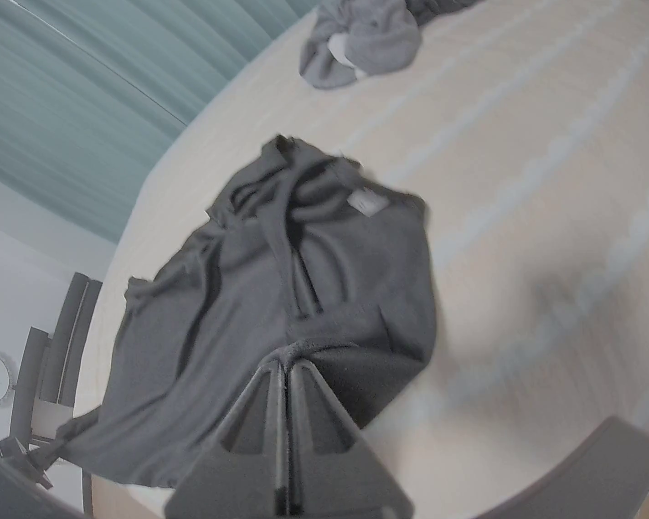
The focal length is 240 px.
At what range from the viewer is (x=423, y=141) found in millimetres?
187

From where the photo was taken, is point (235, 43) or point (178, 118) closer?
point (235, 43)

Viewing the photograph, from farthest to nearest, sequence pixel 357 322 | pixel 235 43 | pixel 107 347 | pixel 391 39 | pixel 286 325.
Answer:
pixel 235 43 → pixel 107 347 → pixel 391 39 → pixel 286 325 → pixel 357 322

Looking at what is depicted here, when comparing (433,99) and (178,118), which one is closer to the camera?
(433,99)

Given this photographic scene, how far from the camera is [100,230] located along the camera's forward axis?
1706 millimetres

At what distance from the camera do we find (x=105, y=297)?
0.604 metres

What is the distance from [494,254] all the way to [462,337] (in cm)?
5.2

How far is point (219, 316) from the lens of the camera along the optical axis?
22.9 cm

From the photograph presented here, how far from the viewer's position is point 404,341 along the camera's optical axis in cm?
13.1

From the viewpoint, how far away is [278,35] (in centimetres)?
99.0

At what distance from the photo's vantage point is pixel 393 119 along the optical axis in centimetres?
21.5

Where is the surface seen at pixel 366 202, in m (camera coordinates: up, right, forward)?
(0.043, 0.033, 0.180)

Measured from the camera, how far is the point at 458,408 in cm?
11.3

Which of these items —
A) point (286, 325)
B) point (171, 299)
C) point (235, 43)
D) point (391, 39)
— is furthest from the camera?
point (235, 43)

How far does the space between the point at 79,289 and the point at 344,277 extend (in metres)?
2.592

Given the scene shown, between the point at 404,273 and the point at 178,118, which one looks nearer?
the point at 404,273

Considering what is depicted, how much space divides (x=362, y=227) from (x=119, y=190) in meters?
2.221

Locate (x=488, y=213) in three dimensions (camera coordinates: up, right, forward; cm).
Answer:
(2.8, 10.9, 14.1)

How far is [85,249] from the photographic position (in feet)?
5.240

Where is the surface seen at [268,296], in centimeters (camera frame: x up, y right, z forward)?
(-3.4, -5.0, 20.9)

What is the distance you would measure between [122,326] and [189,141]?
28.93 inches

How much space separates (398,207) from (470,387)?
12.3cm

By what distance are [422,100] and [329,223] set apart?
0.160 metres
